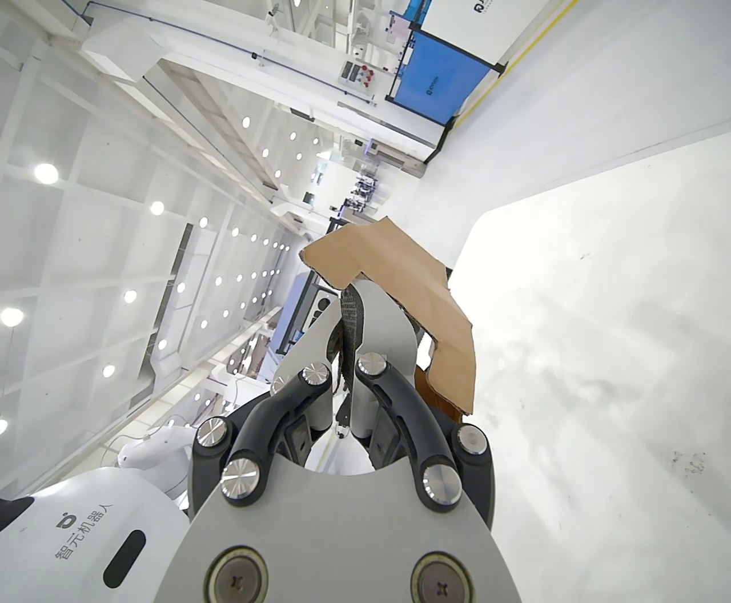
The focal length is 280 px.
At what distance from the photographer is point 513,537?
0.30 metres

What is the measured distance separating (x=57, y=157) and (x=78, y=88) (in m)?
0.69

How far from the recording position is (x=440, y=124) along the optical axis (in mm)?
3831

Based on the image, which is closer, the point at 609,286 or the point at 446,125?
the point at 609,286

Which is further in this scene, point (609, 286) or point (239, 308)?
point (239, 308)

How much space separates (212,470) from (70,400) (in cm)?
497.5

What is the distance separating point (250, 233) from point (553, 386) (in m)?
6.37

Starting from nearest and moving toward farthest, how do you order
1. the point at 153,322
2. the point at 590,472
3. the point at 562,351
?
the point at 590,472
the point at 562,351
the point at 153,322

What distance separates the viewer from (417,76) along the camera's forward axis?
10.440 ft

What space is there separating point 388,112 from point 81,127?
3.48 meters

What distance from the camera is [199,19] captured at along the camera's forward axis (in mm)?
2568

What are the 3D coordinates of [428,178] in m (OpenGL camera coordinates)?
(1.288, 1.791, -4.119)

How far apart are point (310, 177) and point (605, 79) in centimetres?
528.3

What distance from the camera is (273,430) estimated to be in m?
0.07

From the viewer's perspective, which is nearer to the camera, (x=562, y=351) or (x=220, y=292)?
(x=562, y=351)

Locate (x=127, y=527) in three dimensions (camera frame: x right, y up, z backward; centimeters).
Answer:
(-26.9, -29.1, -32.4)

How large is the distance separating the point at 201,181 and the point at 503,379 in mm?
5013

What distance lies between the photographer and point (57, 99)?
2.26 m

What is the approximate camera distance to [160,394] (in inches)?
196.34

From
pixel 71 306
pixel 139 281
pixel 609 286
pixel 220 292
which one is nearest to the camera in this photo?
pixel 609 286

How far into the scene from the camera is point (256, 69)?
296.2 cm

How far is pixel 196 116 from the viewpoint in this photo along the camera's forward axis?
12.263 feet

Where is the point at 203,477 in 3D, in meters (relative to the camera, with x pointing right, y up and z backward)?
(-0.034, -0.045, -0.066)
